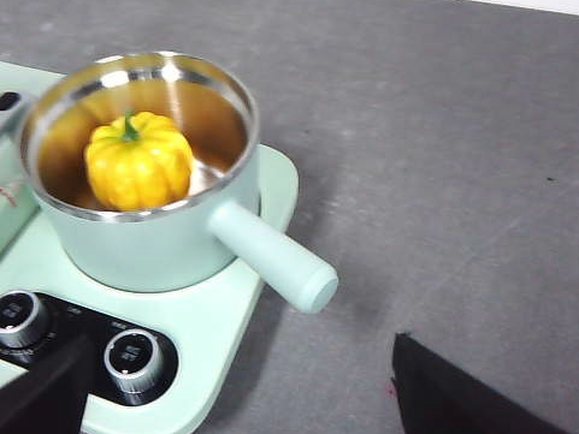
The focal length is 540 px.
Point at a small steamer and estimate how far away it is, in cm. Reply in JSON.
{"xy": [141, 250], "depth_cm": 33.4}
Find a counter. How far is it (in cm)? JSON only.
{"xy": [472, 178], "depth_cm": 50.1}
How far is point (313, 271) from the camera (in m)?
0.30
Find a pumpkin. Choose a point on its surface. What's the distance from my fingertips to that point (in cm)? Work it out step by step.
Where the fingertips would meet: pixel (244, 354), depth ≈ 12.3 cm
Pumpkin: pixel (137, 161), depth ≈ 38.2 cm
Ahead = object depth - fingertip depth = 38.2 - 12.3 = 25.9 cm
Right of the fingertips ≈ -7.3 cm
Down from the fingertips ≈ -7.4 cm
Distance = √(ahead² + right² + down²) = √(25.9² + (-7.3)² + (-7.4)²) = 27.9 cm
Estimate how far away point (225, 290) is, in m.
0.37
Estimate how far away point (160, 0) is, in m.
0.73
